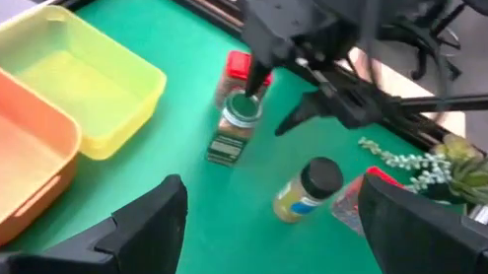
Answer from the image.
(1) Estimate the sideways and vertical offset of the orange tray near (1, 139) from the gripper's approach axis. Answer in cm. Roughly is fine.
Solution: The in-plane displacement from the gripper axis to the orange tray near (1, 139) amounts to 28 cm left and 7 cm down.
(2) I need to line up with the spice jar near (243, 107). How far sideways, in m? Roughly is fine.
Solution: 0.01 m left to line up with the spice jar near (243, 107).
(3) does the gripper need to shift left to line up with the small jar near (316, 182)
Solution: No.
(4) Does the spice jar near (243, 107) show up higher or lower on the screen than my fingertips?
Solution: The spice jar near (243, 107) is higher in the image.
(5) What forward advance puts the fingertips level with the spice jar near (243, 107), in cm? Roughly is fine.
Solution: Around 25 cm to go.
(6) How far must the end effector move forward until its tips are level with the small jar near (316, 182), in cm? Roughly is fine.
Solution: It's 21 cm.
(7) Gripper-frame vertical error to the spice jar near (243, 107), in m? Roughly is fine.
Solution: The TCP, moving up or down in the gripper's own frame to center on the spice jar near (243, 107), needs to go 0.04 m down.
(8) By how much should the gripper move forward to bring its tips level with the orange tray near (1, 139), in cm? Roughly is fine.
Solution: 24 cm from the fingertips.
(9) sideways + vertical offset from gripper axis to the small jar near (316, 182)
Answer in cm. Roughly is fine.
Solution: The in-plane displacement from the gripper axis to the small jar near (316, 182) amounts to 7 cm right and 11 cm down.
